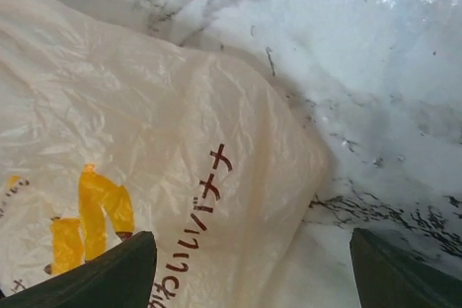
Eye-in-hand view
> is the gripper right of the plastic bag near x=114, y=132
yep
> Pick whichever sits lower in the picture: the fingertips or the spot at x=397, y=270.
the spot at x=397, y=270
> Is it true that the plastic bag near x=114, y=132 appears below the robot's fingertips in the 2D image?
nope
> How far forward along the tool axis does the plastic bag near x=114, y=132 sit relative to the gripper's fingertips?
4.0 centimetres
